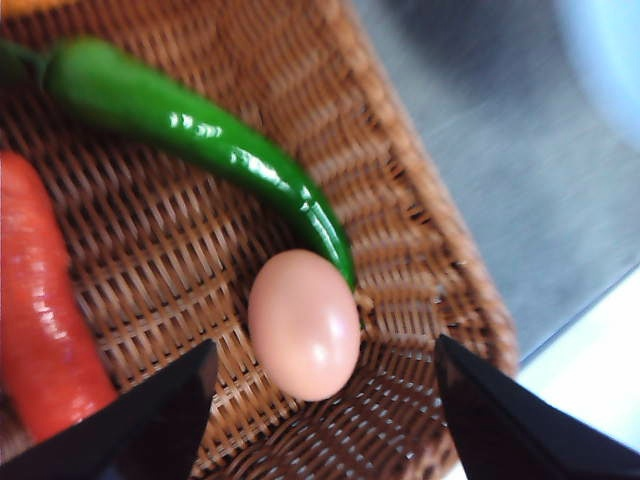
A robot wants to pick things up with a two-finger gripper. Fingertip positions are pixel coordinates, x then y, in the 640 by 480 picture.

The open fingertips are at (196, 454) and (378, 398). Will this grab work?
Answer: No

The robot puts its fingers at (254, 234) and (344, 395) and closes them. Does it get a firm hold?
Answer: Yes

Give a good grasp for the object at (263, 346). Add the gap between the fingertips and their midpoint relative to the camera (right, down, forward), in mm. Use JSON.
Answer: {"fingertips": [[187, 323], [376, 320]], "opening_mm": 86, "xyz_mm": [-18, 36, 199]}

